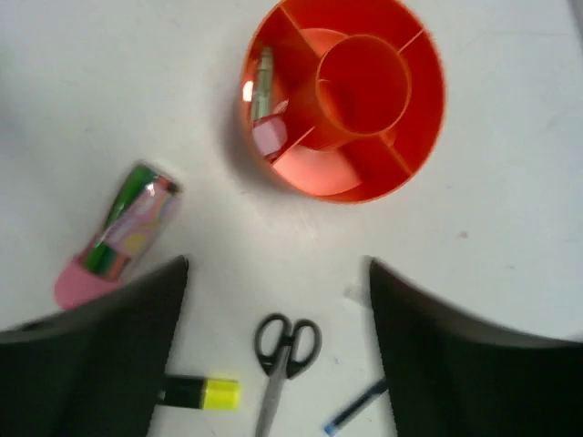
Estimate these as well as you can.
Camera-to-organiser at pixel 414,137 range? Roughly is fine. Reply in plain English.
Along the camera's viewing axis, the organiser at pixel 414,137 is 11 in out.
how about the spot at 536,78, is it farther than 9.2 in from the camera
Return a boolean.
true
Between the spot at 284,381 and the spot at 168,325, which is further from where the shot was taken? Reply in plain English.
Given the spot at 168,325 and the spot at 284,381, the farther one from the lens is the spot at 284,381.
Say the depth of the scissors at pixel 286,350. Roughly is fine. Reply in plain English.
The scissors at pixel 286,350 lie at roughly 14 in from the camera.
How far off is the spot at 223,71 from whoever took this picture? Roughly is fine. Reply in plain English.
From where the picture was taken, the spot at 223,71 is about 12 in away.
